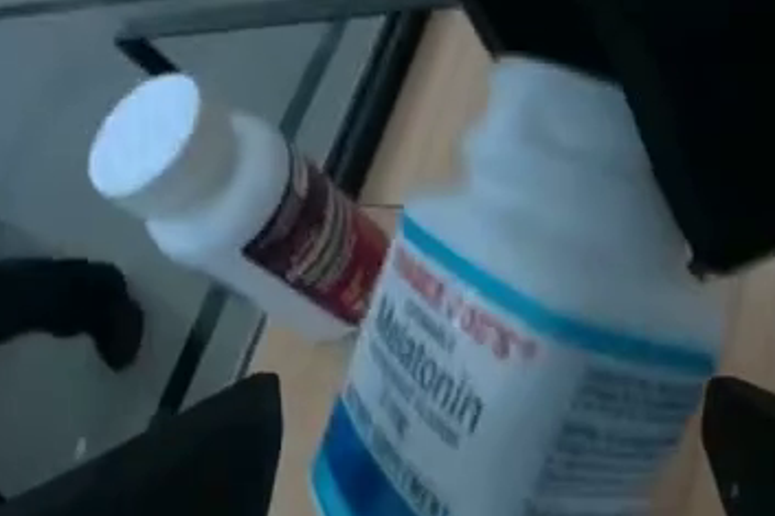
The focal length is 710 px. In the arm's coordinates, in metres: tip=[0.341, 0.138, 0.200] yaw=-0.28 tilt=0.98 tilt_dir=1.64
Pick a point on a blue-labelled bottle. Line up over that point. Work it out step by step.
Blue-labelled bottle: pixel (492, 435)
Where the gripper would land: (508, 413)
Gap right in the picture ≈ 0.005 m (measured in the arm's xy plane; from this camera angle, the point appears left of the landing spot)
Gap up in the picture ≈ -0.010 m
Picture right, in the arm's axes = (cos(yaw), sin(yaw)) = (cos(-0.28), sin(-0.28)) = (0.961, -0.276)
Picture up, in the arm's axes = (-sin(yaw), cos(yaw)) = (0.276, 0.961)
Move = gap right × picture right + gap up × picture up = 0.005 × (0.961, -0.276) + (-0.010) × (0.276, 0.961) = (0.002, -0.011) m
New position = tip + move = (0.341, 0.138) + (0.002, -0.011) = (0.343, 0.127) m
Length of the move = √(0.002² + (-0.011)²) = 0.011 m
Already lined up (within 0.02 m)? 0.011 < 0.02, so yes
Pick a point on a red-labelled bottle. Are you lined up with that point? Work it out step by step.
Red-labelled bottle: pixel (242, 207)
Where the gripper would land: (508, 413)
Gap right in the picture ≈ -0.119 m
Gap up in the picture ≈ 0.117 m
Picture right, in the arm's axes = (cos(yaw), sin(yaw)) = (cos(-0.28), sin(-0.28)) = (0.961, -0.276)
Picture up, in the arm's axes = (-sin(yaw), cos(yaw)) = (0.276, 0.961)
Move = gap right × picture right + gap up × picture up = -0.119 × (0.961, -0.276) + 0.117 × (0.276, 0.961) = (-0.082, 0.145) m
New position = tip + move = (0.341, 0.138) + (-0.082, 0.145) = (0.259, 0.283) m
Length of the move = √((-0.082)² + 0.145²) = 0.167 m
Lined up (within 0.02 m)? 0.167 ≥ 0.02, so no
